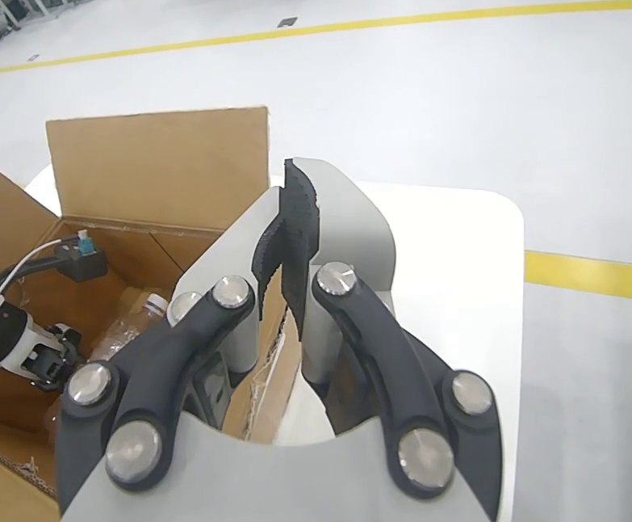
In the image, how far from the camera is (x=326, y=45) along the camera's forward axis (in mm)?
1968

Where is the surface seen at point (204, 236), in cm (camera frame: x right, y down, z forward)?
(-11.1, -2.4, 37.7)

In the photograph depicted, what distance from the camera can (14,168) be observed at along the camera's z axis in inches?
80.17

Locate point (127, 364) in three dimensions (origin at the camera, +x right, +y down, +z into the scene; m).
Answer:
(-0.037, 0.020, 0.077)

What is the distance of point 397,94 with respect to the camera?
161.9 centimetres

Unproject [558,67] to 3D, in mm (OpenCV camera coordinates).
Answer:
(1009, -785, 1488)

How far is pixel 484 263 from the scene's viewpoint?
467 mm

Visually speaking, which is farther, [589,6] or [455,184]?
[589,6]

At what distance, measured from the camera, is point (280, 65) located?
1.963 m

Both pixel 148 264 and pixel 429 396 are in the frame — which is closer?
pixel 429 396

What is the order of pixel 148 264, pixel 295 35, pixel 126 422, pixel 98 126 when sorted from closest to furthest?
pixel 126 422 → pixel 98 126 → pixel 148 264 → pixel 295 35

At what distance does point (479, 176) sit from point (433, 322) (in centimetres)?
100.9

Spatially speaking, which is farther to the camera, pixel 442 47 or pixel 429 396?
pixel 442 47

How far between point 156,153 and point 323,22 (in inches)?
87.56

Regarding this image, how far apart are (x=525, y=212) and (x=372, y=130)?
0.659m

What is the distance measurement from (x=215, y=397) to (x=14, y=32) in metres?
5.461

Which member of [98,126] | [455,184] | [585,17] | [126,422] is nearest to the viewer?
[126,422]

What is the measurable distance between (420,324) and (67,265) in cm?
38.7

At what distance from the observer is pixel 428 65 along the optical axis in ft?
5.526

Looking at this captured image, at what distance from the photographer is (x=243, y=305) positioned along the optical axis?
0.282ft

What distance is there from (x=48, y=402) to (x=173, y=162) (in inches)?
13.75

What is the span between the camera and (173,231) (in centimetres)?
39.3

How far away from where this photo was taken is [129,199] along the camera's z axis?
0.405 metres
